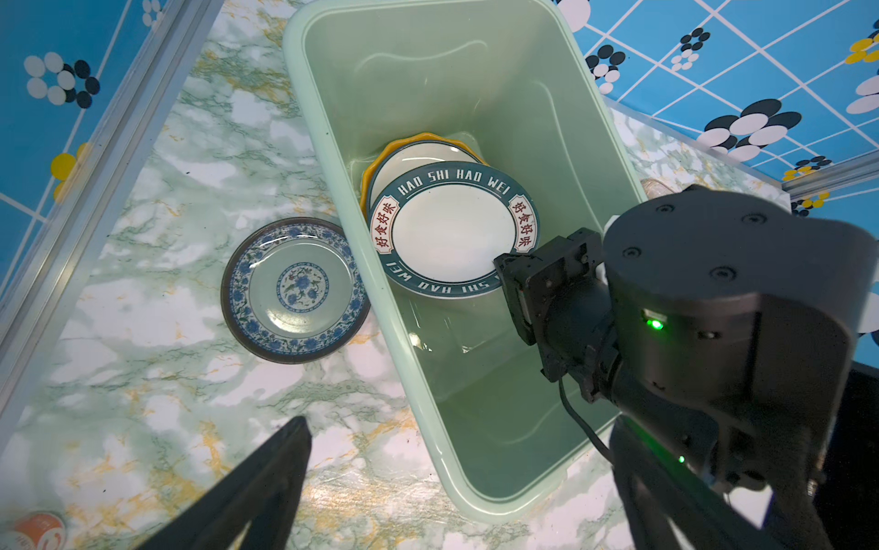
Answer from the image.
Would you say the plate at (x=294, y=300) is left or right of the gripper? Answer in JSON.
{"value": "left"}
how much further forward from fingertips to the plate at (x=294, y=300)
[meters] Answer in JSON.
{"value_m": 0.231}
